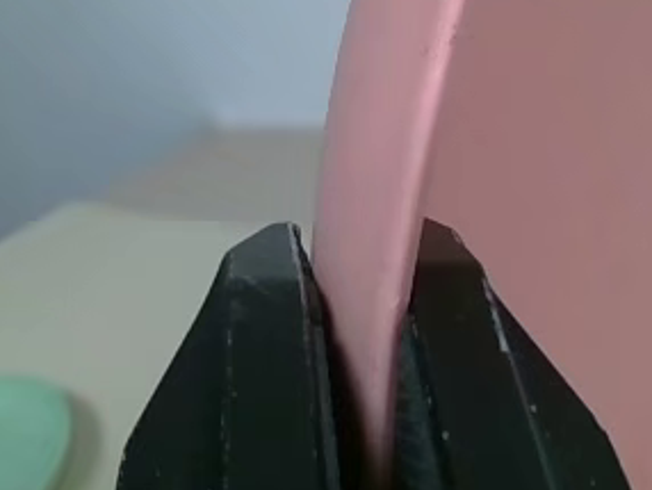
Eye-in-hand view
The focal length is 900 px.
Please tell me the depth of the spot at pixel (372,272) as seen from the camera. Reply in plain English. Estimated at 7.0 centimeters.
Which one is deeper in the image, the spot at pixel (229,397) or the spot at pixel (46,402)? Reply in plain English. That's the spot at pixel (46,402).
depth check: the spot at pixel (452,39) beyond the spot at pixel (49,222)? no
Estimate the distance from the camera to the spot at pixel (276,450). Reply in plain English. The camera is 6.2 centimeters from the spot at pixel (276,450).
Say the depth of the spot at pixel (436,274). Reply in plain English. Approximately 7.4 centimeters.
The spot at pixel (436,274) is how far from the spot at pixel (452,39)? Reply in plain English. I get 1.9 centimeters.
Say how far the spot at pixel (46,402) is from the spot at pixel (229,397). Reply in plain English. Roughly 51.7 centimeters in a straight line.
